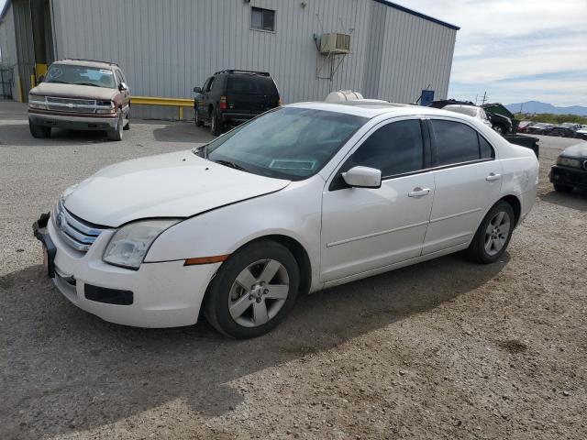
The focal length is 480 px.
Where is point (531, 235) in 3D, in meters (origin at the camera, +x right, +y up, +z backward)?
(3.17, -0.20, -6.34)

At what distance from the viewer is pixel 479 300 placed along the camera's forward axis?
4.20m

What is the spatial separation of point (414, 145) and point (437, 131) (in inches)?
14.4

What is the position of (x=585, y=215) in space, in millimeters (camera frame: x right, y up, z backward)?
(4794, 68, -7805)

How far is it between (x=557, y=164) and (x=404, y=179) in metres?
7.26

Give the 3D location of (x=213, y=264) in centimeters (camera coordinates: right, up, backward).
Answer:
(-48, -27, -287)

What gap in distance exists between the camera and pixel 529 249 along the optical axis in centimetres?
567

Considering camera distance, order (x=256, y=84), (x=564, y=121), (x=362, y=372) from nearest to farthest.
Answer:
(x=362, y=372) < (x=256, y=84) < (x=564, y=121)

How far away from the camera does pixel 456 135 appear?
14.6 feet

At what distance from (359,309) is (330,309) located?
0.25 metres

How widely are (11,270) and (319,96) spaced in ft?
62.7

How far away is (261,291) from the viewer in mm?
3178

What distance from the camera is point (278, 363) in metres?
3.02

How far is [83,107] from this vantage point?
1052cm

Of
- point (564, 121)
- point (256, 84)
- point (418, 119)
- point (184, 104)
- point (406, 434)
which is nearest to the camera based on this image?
point (406, 434)

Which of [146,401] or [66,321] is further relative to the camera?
[66,321]

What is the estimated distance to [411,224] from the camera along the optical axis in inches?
155

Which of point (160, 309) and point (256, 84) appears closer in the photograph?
point (160, 309)

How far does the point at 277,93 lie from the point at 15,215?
934 cm

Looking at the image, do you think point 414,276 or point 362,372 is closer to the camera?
point 362,372

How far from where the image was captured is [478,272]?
4.81 m

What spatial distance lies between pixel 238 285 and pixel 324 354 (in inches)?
29.2

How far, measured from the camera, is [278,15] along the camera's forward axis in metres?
19.6
